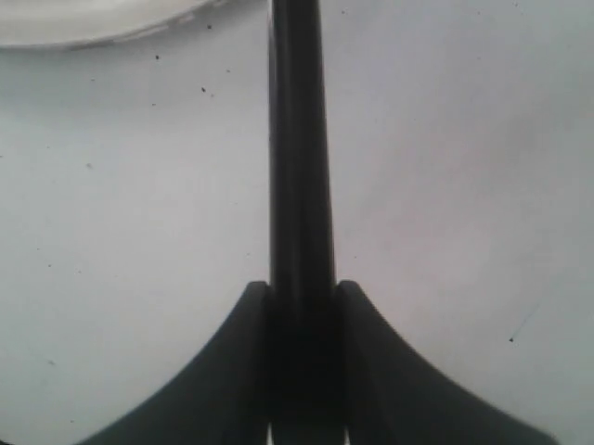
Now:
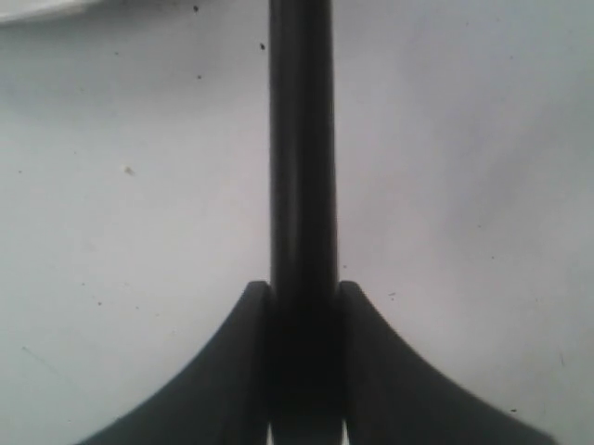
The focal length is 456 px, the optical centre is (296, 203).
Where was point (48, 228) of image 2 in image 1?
[16, 203]
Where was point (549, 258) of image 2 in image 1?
[395, 258]
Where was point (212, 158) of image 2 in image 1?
[155, 162]
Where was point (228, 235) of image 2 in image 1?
[161, 221]
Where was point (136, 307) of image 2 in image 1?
[80, 271]
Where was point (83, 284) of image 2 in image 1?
[38, 249]
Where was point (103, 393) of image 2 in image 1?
[43, 339]
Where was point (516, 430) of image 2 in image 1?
on the gripper
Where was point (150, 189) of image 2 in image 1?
[104, 181]
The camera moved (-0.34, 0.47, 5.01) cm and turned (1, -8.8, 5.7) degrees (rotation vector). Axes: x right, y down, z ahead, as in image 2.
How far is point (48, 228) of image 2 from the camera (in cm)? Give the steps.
In image 1: (16, 203)
Lens distortion: small
With the camera's turn undone = (16, 203) rotated by (-1, 8.8, -5.7) degrees = (106, 233)
Shift in x = 106 − 48 = 58 px
Pixels from centre = 106 − 296 = -190 px
Depth = (focal length × move right − pixels from centre × move ahead) ÷ shift = (456 × (-0.34) − (-190) × 5.01) ÷ 58 = (-155.04 − (-951.9)) ÷ 58 = 796.86 ÷ 58 = 13.7 cm
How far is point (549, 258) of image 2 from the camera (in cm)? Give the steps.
In image 1: (395, 258)
Lens distortion: small
With the camera's turn undone = (395, 258) rotated by (-1, 8.8, -5.7) degrees = (477, 255)
Shift in x = 477 − 549 = -72 px
Pixels from centre = 477 − 296 = 181 px
Depth = (focal length × move right − pixels from centre × move ahead) ÷ shift = (456 × (-0.34) − 181 × 5.01) ÷ (-72) = (-155.04 − 906.81) ÷ (-72) = -1061.85 ÷ (-72) = 14.7 cm
